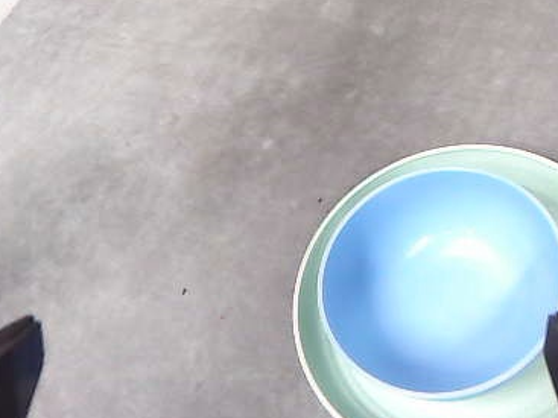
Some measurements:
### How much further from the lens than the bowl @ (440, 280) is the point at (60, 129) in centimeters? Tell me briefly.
The point at (60, 129) is 25.3 centimeters farther back.

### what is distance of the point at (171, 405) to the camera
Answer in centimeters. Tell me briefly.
46.6 centimeters.

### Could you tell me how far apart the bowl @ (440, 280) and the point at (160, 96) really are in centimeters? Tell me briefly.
Around 33.7 centimeters.

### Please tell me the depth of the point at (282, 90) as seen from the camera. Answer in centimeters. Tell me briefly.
57.5 centimeters or so.

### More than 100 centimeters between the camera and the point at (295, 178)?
no

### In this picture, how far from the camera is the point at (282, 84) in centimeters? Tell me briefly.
57.9 centimeters or so.

